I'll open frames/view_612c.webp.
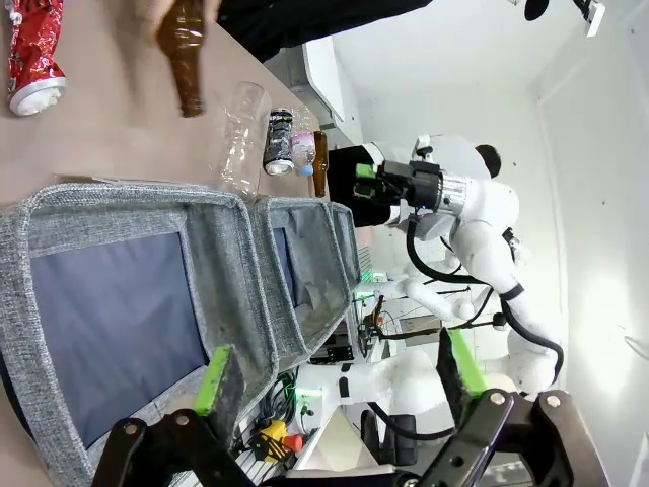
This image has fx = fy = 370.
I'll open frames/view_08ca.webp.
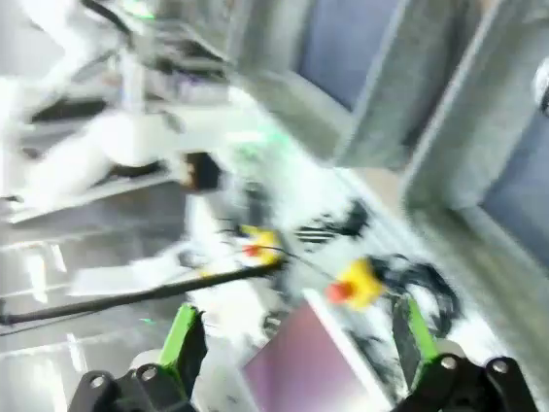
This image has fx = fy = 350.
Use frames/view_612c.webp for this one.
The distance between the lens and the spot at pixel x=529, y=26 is 190.6 centimeters.
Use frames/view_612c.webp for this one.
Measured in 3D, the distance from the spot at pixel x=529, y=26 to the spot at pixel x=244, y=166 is 244.7 centimeters.
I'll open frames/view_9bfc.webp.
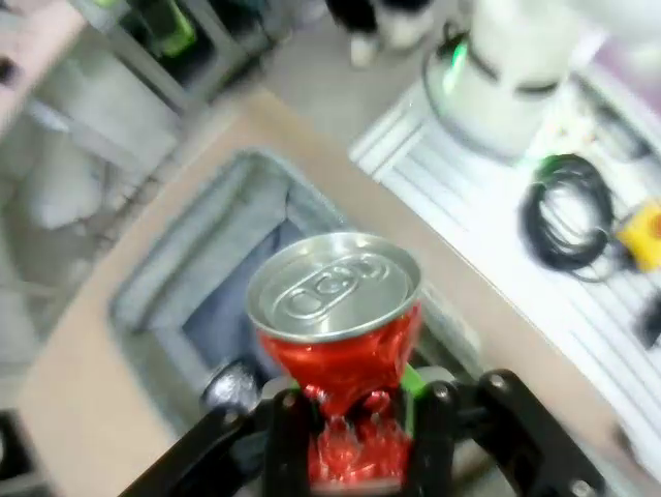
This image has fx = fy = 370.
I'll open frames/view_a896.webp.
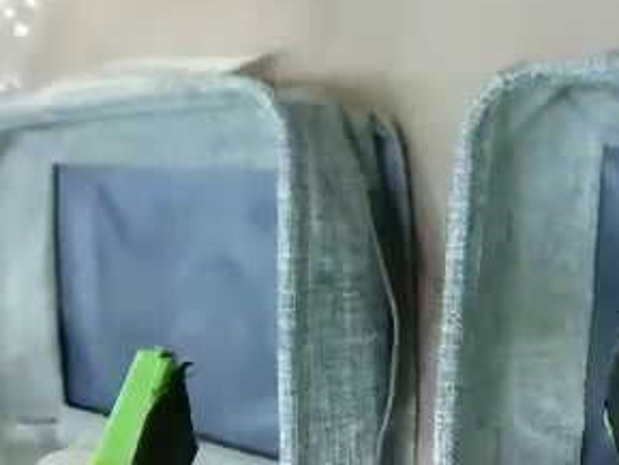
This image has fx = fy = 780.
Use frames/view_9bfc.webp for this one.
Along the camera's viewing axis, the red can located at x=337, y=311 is 10.7 centimeters out.
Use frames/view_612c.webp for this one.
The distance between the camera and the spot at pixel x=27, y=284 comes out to 14.7 centimeters.
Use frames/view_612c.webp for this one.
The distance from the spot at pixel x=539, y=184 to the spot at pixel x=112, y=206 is 340.4 centimeters.
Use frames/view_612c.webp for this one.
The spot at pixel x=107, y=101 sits 29.9 centimeters from the camera.
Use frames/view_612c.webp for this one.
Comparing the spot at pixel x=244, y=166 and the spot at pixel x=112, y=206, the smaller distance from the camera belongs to the spot at pixel x=112, y=206.
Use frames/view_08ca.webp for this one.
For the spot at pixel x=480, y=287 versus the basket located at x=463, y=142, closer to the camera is the spot at pixel x=480, y=287.
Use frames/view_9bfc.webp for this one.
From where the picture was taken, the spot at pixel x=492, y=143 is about 44.0 centimeters away.
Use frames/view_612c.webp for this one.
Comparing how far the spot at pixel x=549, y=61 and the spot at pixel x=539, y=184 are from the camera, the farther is the spot at pixel x=539, y=184.
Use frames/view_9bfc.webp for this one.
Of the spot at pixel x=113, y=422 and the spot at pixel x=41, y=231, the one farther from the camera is the spot at pixel x=41, y=231.
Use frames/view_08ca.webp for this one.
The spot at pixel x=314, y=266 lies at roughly 79.8 centimeters from the camera.
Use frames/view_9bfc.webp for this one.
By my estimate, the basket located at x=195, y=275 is 35.4 centimeters from the camera.
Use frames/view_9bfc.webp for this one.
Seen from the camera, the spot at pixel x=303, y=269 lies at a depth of 12.2 centimeters.
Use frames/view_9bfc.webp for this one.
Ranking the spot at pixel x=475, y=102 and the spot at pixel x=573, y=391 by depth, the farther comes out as the spot at pixel x=475, y=102.
